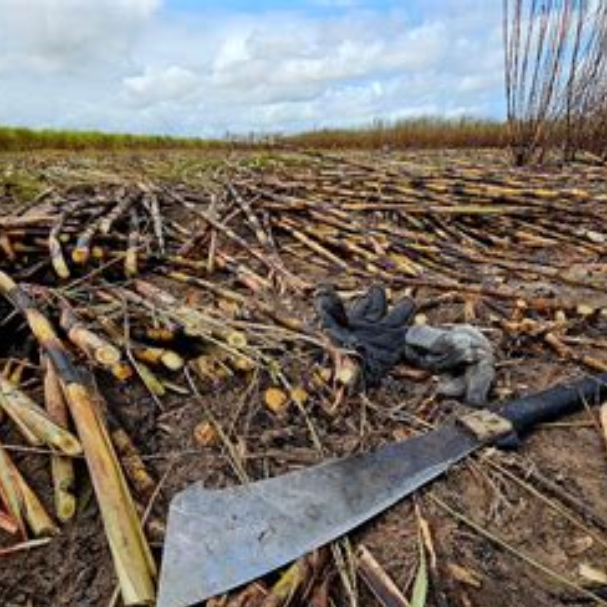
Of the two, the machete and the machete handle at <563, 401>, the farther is the machete handle.
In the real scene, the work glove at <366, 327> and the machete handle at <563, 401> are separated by 27 centimeters, point to point.
